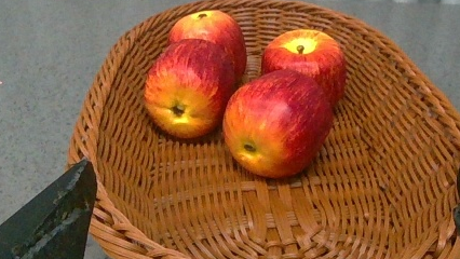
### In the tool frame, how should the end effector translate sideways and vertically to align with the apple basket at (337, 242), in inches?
right 2.1, then down 5.5

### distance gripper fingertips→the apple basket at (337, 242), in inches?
6.9

